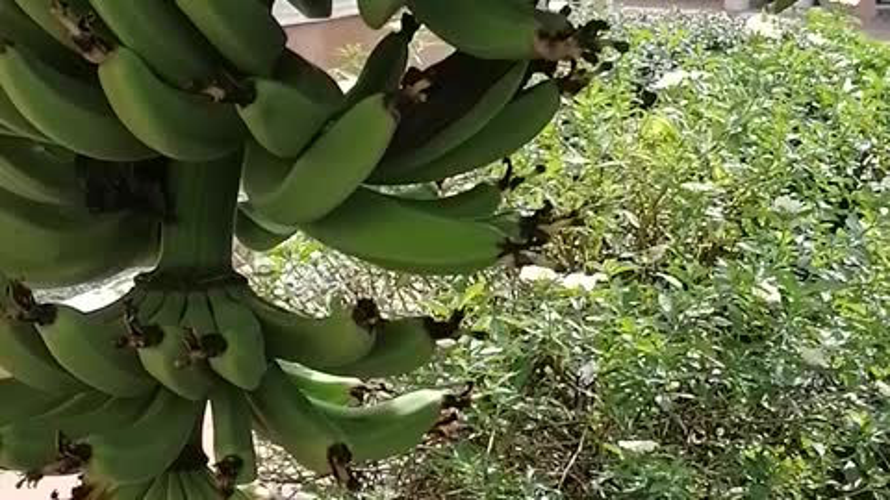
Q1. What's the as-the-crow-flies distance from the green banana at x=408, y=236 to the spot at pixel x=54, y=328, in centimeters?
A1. roughly 21.3 cm

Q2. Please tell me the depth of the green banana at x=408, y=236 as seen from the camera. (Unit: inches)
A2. Around 50.7 in.

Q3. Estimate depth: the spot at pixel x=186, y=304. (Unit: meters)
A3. Approximately 1.309 m.

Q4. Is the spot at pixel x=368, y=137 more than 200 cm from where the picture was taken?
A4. no

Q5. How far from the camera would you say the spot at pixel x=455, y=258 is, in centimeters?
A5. 128.8 cm, roughly.

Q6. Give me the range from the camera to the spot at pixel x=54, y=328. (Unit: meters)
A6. Its depth is about 1.271 m.

